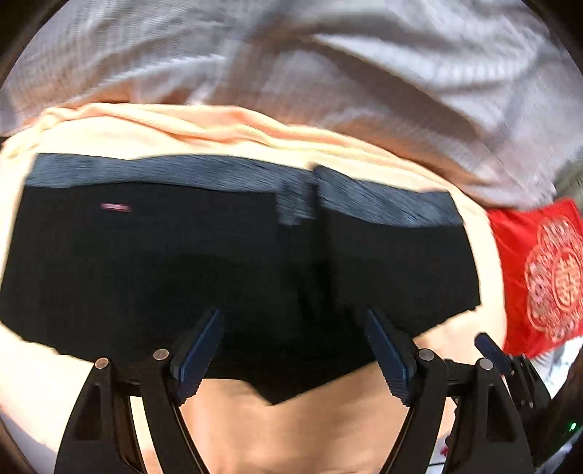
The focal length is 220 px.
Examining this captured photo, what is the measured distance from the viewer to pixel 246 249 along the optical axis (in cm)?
20.5

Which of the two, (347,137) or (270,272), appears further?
(347,137)

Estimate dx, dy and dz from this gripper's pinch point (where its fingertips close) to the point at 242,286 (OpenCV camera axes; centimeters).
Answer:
(-4.4, -0.3, 6.1)

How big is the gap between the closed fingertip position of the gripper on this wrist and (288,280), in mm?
73

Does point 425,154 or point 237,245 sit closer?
point 237,245

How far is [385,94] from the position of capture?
20.1 centimetres

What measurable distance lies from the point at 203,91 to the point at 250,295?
0.227m

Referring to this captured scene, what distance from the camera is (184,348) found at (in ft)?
0.264

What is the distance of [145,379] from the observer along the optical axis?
5.7 cm

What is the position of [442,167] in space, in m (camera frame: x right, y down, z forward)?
(0.265, -0.146, 0.315)

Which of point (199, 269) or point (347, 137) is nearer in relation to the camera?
point (199, 269)

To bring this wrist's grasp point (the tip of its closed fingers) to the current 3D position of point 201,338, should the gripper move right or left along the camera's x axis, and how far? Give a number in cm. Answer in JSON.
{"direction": "left", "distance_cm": 4.2}

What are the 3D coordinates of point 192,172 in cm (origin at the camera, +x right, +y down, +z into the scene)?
(-10.3, -8.0, 20.5)

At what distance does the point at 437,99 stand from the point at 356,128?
12.0 centimetres

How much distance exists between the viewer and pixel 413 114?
22.3cm

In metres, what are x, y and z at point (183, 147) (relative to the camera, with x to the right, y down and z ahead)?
(-0.136, -0.127, 0.233)

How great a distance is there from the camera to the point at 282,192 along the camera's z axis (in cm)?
23.5

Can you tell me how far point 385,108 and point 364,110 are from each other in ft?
0.091

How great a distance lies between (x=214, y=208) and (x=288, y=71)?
0.544 feet

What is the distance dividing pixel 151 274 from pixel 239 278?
0.083 m

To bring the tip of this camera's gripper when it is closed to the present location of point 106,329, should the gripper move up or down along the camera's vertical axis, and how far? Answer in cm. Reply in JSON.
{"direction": "down", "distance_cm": 3.6}

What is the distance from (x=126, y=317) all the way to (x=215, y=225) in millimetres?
121

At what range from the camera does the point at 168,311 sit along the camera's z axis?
16.6cm

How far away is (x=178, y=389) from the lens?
62 mm

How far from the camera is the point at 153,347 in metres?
0.151
